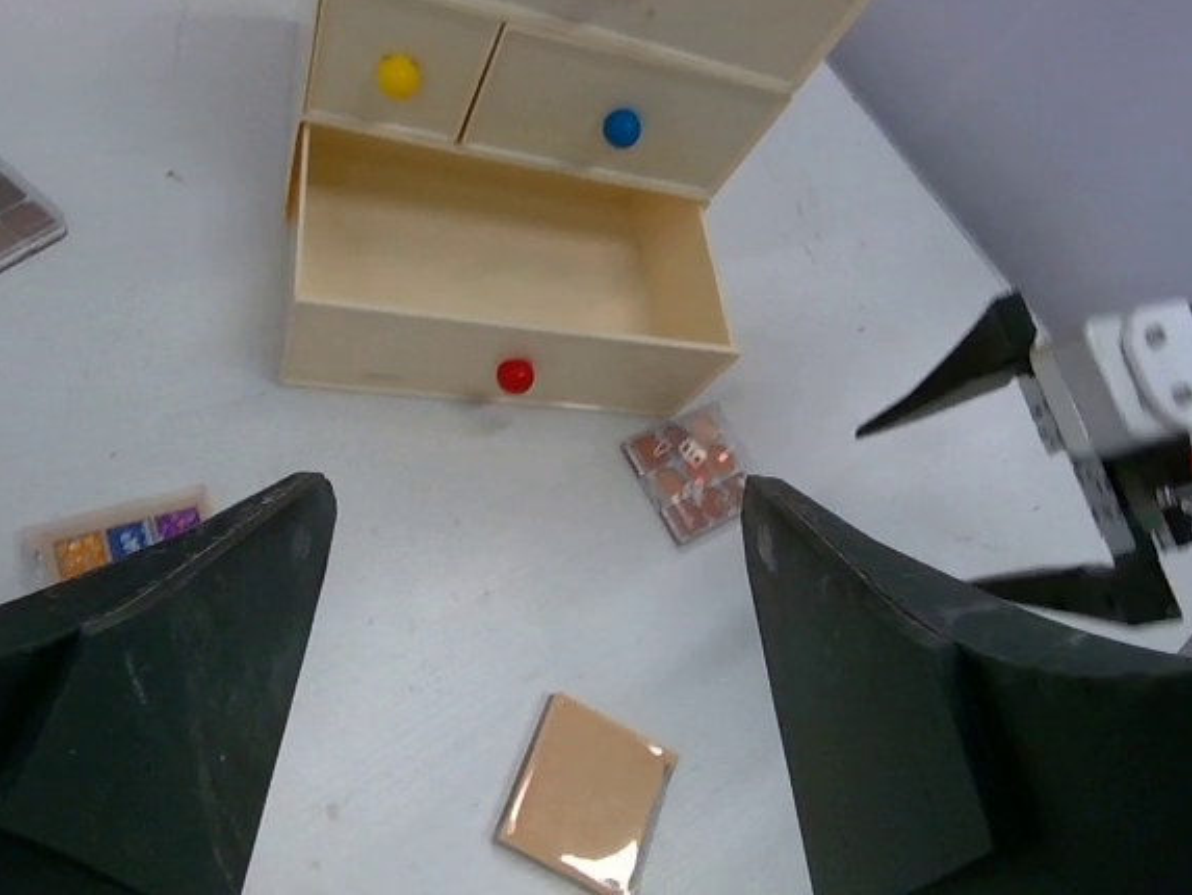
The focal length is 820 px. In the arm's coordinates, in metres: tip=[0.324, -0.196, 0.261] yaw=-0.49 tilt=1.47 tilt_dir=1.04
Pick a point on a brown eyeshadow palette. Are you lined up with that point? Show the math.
Brown eyeshadow palette: at (687, 463)
Where the gripper would land if lowered vertically: (331, 737)
Offset right in the picture ≈ 0.176 m
Offset up in the picture ≈ 0.162 m
Picture right, in the arm's axes = (cos(yaw), sin(yaw)) = (cos(-0.49), sin(-0.49)) = (0.882, -0.471)
Picture up, in the arm's axes = (-sin(yaw), cos(yaw)) = (0.471, 0.882)
Move = offset right × picture right + offset up × picture up = 0.176 × (0.882, -0.471) + 0.162 × (0.471, 0.882) = (0.232, 0.060) m
Goal = tip + move = (0.324, -0.196) + (0.232, 0.060) = (0.556, -0.136) m
Distance to move = √(0.232² + 0.060²) = 0.240 m
Lined up (within 0.02 m)? 0.240 ≥ 0.02, so no
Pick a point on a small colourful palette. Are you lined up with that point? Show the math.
Small colourful palette: at (75, 546)
Where the gripper would land if lowered vertically: (331, 737)
Offset right in the picture ≈ -0.115 m
Offset up in the picture ≈ 0.065 m
Picture right, in the arm's axes = (cos(yaw), sin(yaw)) = (cos(-0.49), sin(-0.49)) = (0.882, -0.471)
Picture up, in the arm's axes = (-sin(yaw), cos(yaw)) = (0.471, 0.882)
Move = offset right × picture right + offset up × picture up = -0.115 × (0.882, -0.471) + 0.065 × (0.471, 0.882) = (-0.071, 0.111) m
Goal = tip + move = (0.324, -0.196) + (-0.071, 0.111) = (0.253, -0.085) m
Distance to move = √((-0.071)² + 0.111²) = 0.132 m
Lined up (within 0.02 m)? 0.132 ≥ 0.02, so no
